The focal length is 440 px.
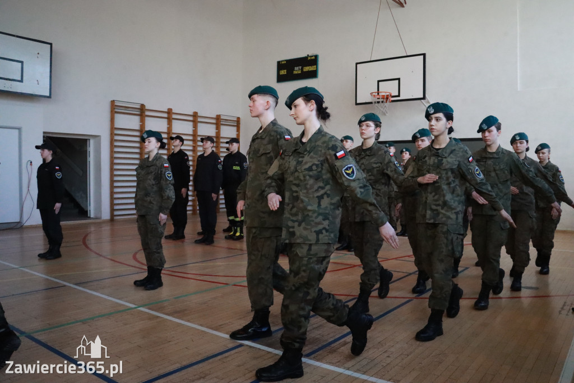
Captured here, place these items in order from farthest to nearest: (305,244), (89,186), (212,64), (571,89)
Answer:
1. (212,64)
2. (89,186)
3. (571,89)
4. (305,244)

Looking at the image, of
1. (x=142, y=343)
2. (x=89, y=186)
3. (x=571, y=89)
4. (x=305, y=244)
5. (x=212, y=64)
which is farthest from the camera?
(x=212, y=64)

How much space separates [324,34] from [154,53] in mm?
4520

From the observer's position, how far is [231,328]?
3.15 metres

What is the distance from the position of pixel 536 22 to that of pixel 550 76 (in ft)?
3.92

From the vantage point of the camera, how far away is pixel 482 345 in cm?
282

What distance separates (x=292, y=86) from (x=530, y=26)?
590 cm

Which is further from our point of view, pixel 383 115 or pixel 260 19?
pixel 260 19

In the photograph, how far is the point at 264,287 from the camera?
2.89 m

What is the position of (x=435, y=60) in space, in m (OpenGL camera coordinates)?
(3.47, 3.04, -10.18)

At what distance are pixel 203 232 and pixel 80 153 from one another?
5.49 m

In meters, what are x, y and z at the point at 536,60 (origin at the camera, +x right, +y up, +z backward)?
(5.18, 2.71, -9.07)

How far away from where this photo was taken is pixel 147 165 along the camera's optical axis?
432cm

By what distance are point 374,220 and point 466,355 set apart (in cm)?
110

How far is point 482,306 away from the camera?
363 centimetres

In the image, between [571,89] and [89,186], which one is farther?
[89,186]

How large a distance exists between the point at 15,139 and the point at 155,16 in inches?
184

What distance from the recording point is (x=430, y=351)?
107 inches

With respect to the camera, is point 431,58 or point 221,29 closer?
point 431,58

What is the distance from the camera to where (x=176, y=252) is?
248 inches

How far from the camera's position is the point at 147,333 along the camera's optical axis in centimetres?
303

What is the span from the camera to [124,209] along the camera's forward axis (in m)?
10.7

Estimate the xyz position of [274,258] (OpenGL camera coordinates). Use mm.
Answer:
(-83, -439, -2887)
